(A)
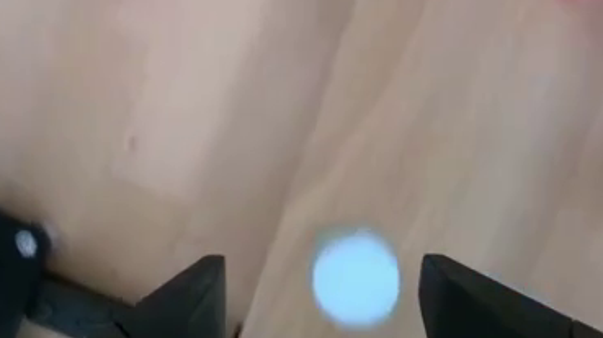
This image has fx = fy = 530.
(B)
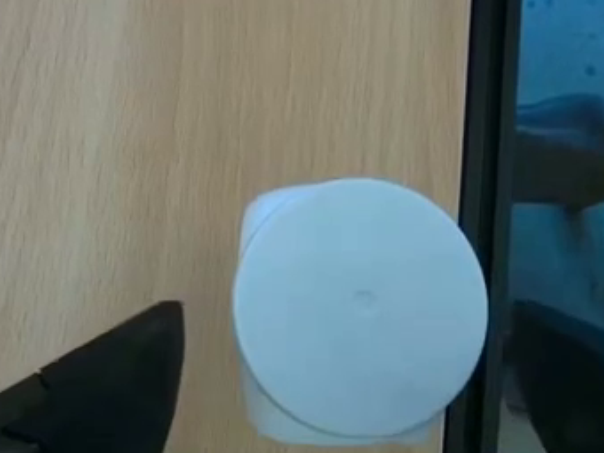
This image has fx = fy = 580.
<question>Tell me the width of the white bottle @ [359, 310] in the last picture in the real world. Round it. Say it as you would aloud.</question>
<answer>four centimetres</answer>
